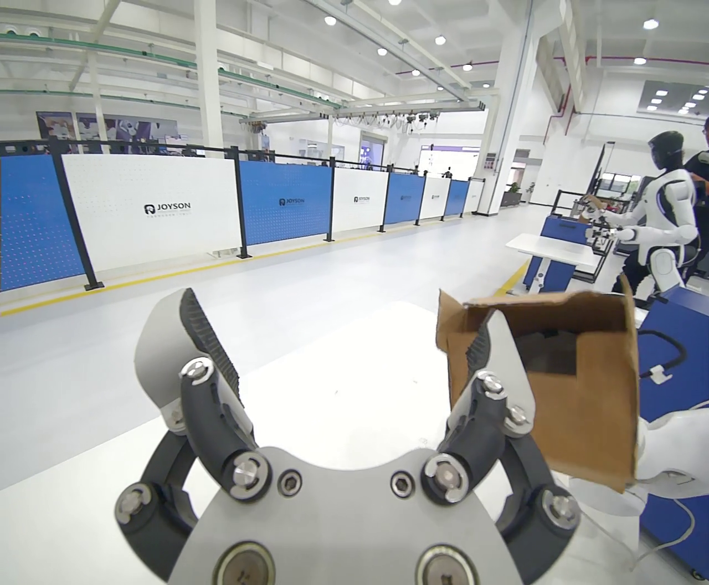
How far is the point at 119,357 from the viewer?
1498mm

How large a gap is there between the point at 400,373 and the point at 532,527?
19.32 inches

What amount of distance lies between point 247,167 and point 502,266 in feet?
11.15

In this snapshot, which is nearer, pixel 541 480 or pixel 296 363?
pixel 541 480

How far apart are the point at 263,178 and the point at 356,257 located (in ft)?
4.71

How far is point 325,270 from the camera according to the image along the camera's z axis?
296.0cm

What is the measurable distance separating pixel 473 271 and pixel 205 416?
3609 mm

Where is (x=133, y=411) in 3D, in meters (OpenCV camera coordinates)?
(-1.004, 0.527, 1.199)

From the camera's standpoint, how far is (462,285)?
9.292 feet

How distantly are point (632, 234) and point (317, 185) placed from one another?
3.11 m

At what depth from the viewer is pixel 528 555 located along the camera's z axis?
0.06m

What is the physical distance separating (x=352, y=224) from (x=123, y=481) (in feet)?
13.57

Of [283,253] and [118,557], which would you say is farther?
[283,253]

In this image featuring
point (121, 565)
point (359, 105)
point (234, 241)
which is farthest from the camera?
point (359, 105)

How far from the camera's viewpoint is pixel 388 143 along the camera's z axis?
19.826 ft

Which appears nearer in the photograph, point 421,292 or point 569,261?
point 569,261

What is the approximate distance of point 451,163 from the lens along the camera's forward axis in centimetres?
625.5

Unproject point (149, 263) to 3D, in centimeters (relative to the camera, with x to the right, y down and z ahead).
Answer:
(-206.3, -37.8, 271.2)

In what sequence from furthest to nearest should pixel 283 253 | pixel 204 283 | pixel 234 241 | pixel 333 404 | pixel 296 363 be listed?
pixel 283 253
pixel 234 241
pixel 204 283
pixel 296 363
pixel 333 404

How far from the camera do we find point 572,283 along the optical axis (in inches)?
118.56

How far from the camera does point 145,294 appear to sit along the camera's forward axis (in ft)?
7.17

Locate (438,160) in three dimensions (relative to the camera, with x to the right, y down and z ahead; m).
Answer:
(2.235, -3.348, 6.256)

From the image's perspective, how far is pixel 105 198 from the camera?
2.03 m
